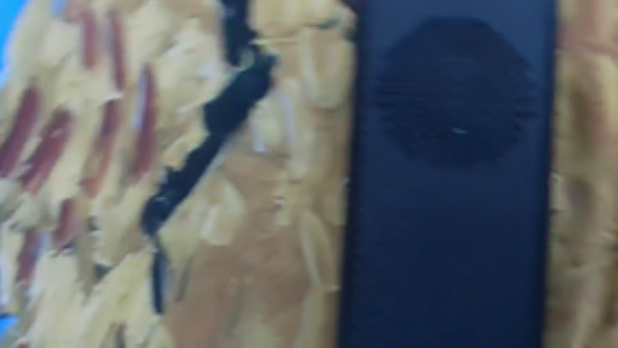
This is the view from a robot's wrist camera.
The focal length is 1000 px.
Pixel column 103, row 249 or pixel column 488, row 174, farther from camera?
=> Pixel column 103, row 249.
Pixel column 25, row 222 — depth (mm)? No need to be exact.
=> 339 millimeters.
Tell me the distance from the camera to pixel column 191, row 182. (Unit: mm) No need to be exact.
=> 337 millimeters.
Is pixel column 251, row 149 more distant from the camera than 170 millimeters?
=> Yes.
At what distance from the camera does pixel column 87, row 120 appear (mm)? No need to be exact.
=> 341 millimeters.
Quick sanity check: pixel column 218, row 87 more than 600 millimeters out from the camera?
=> No.
